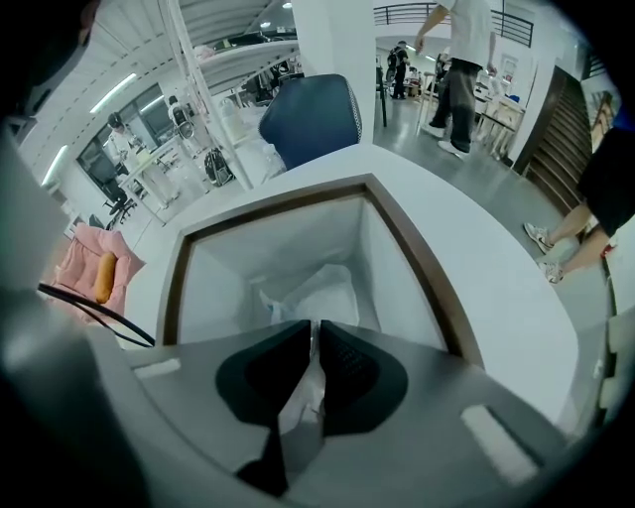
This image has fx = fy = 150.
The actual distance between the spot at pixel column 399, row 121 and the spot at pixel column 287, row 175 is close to 2.19 meters.
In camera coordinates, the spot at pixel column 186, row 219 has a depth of 1.41 meters.
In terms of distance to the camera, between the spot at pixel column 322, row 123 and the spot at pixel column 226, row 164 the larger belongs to the spot at pixel column 226, row 164.
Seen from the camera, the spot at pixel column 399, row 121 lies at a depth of 1.43 meters.
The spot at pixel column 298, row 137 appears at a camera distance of 0.49 meters.
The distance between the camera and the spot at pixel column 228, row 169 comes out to 1.53 meters.
